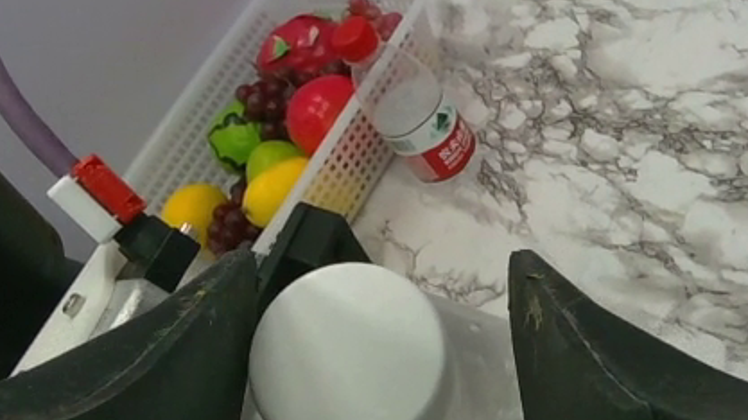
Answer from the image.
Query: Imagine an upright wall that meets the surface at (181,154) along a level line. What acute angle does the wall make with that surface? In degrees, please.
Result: 21 degrees
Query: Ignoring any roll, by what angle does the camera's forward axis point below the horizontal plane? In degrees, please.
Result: 42 degrees
